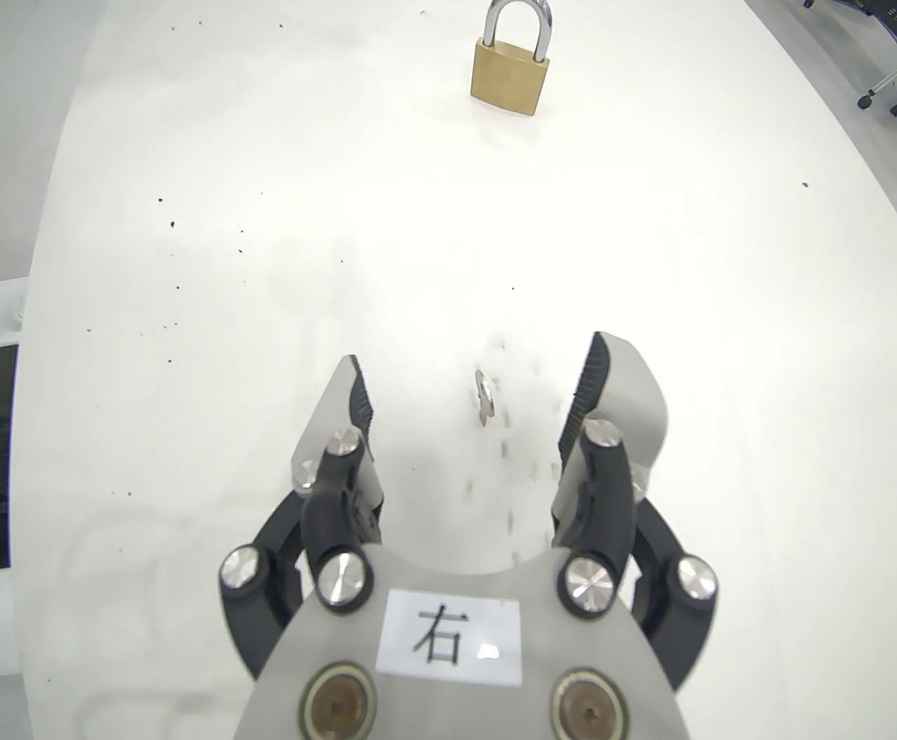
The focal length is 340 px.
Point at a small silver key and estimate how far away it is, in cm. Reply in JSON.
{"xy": [483, 405], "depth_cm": 15.4}
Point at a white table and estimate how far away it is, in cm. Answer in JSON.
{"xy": [209, 209], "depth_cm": 18.0}
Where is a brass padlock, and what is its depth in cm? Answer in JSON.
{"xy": [509, 83], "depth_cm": 19.9}
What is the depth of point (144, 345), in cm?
15.6
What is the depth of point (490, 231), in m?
0.18
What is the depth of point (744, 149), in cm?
21.5
